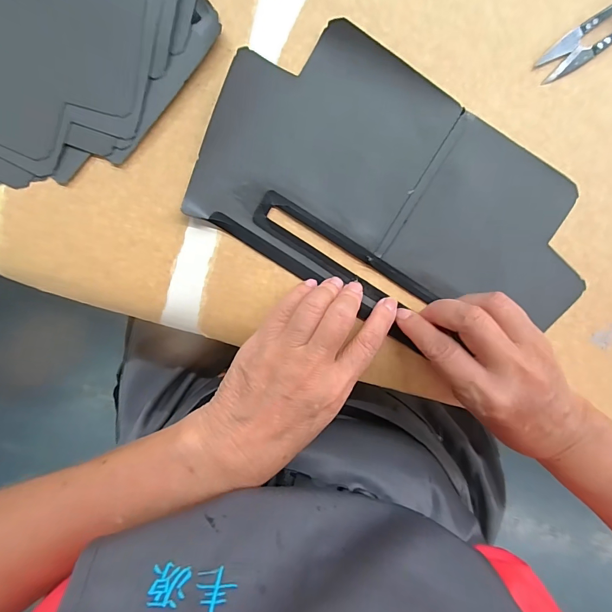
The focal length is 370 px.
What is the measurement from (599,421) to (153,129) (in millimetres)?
374

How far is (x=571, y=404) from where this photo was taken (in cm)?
23.5

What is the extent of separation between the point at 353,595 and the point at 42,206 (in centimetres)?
32.3

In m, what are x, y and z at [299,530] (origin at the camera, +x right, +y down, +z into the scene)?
(-0.003, 0.126, 0.208)

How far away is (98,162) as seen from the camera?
27.7 cm

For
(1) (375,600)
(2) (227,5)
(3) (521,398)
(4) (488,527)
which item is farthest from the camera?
(4) (488,527)

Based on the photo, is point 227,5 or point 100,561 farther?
point 227,5

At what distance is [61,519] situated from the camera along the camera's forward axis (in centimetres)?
21.5

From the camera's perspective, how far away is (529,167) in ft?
0.842

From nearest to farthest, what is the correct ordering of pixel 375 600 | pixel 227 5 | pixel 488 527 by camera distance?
1. pixel 375 600
2. pixel 227 5
3. pixel 488 527

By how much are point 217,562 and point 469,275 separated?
240 mm

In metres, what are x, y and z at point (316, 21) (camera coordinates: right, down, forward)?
(0.008, -0.196, 0.250)

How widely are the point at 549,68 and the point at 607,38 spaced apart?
0.127ft

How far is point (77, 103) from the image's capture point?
264mm

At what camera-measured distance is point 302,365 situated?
22.8cm

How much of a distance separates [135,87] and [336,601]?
1.080 ft

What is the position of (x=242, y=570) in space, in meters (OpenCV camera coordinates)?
(-0.031, 0.131, 0.184)

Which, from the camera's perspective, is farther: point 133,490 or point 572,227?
point 572,227

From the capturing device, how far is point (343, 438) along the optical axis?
11.76 inches

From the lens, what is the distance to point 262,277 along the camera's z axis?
282 mm

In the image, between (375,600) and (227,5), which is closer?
(375,600)

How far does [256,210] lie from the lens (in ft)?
0.901

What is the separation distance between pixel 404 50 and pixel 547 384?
0.794 ft
